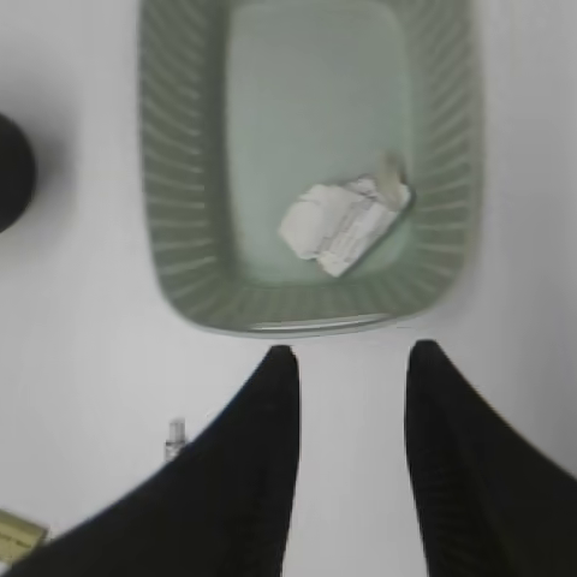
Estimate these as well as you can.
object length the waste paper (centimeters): 7.9
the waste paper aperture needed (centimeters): 4.6
